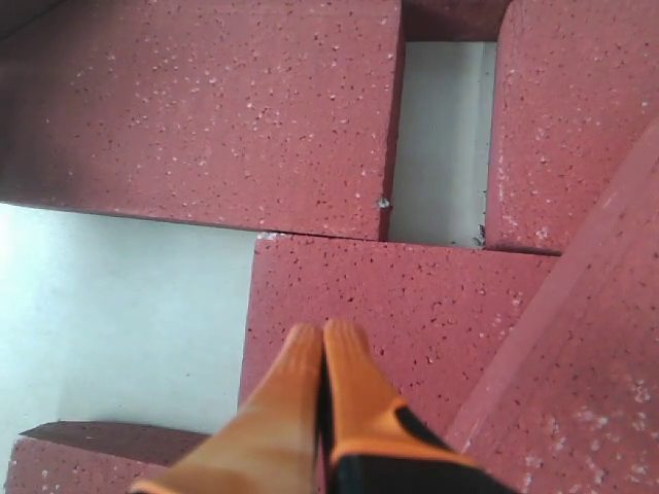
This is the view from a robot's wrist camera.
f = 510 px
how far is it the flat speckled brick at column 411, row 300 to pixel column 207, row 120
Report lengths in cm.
~13.9 cm
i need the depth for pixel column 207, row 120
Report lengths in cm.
About 26.7 cm.
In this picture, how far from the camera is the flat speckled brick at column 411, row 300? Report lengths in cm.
Depth: 23.4 cm.
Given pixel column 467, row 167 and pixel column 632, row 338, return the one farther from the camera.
Pixel column 467, row 167 is the more distant one.
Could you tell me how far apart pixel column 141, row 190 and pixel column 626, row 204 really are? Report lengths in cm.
I get 22.3 cm.
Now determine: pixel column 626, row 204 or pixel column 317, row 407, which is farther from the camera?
I'd go with pixel column 626, row 204.
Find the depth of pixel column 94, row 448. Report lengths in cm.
26.6 cm.
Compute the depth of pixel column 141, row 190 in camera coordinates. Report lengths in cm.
Its depth is about 27.0 cm.
